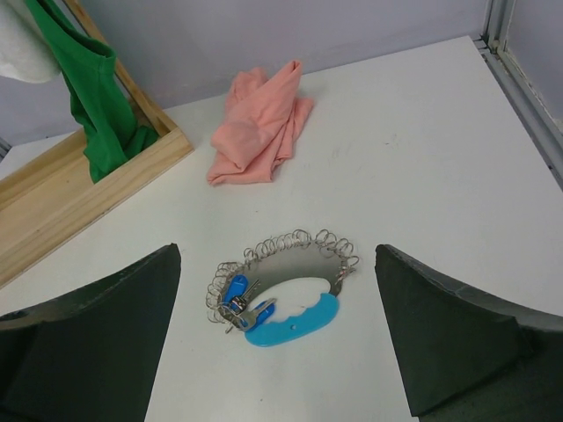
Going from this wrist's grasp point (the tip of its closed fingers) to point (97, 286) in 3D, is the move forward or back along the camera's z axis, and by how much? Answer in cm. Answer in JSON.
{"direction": "back", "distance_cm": 5.3}

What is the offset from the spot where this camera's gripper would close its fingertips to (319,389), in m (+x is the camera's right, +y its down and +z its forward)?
(0.041, 0.165, 0.201)

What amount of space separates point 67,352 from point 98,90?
1.736ft

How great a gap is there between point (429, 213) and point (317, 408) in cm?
26.4

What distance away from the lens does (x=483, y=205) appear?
1.372 ft

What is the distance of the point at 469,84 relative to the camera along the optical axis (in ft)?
1.792

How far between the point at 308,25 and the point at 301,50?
0.050 meters

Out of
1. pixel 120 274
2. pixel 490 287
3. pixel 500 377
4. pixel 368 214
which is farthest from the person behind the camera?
pixel 368 214

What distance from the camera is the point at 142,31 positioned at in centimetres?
66.2

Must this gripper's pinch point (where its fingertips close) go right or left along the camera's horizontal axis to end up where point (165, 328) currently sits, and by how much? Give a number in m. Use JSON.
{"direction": "left", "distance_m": 0.043}

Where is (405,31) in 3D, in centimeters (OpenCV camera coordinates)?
(23.6, -34.5, 64.9)

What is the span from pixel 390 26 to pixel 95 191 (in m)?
0.613

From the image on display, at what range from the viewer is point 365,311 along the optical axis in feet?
1.259

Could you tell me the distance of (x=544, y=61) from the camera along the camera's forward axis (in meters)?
0.511

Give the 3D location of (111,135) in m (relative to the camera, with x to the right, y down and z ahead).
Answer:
(-0.279, -0.125, 0.560)

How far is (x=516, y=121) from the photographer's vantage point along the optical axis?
0.478 m

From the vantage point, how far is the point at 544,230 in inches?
14.95

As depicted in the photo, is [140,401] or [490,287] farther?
[490,287]

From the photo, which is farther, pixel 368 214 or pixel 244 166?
pixel 244 166

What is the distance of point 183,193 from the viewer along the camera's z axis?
1.928 feet

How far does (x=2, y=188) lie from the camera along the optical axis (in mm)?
693

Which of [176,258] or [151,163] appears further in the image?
[151,163]

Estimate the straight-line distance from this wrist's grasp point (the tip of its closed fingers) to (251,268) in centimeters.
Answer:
31.8

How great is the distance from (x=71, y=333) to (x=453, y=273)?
0.391m

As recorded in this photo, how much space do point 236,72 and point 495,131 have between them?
1.642ft

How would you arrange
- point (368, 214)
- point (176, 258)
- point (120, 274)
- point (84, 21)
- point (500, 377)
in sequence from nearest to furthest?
point (500, 377) → point (120, 274) → point (176, 258) → point (368, 214) → point (84, 21)

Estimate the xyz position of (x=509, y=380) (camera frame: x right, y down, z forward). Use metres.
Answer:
(0.043, 0.031, 0.063)
